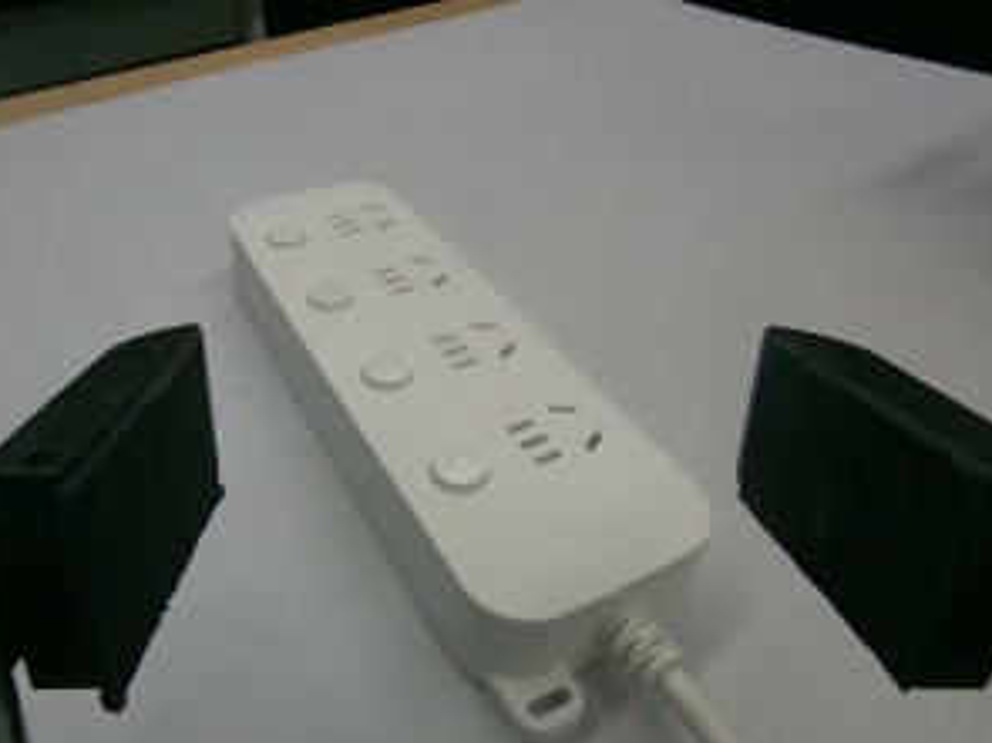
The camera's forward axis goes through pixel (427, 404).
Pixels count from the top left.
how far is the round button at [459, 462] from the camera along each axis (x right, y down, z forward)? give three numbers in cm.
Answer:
(0.8, 1.5, 18.5)
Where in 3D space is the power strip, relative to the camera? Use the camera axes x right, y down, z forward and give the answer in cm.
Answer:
(2.7, 2.7, 17.4)
